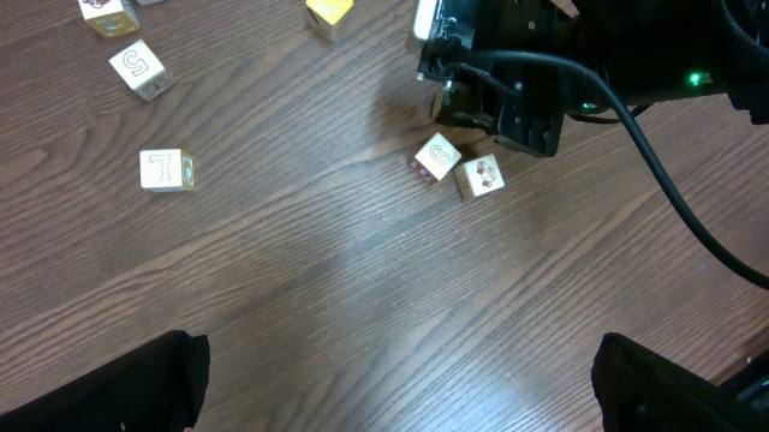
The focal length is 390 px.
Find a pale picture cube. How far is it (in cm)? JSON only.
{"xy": [166, 167], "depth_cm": 30.1}
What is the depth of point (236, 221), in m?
0.34
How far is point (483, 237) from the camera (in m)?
0.36
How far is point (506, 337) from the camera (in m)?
0.36
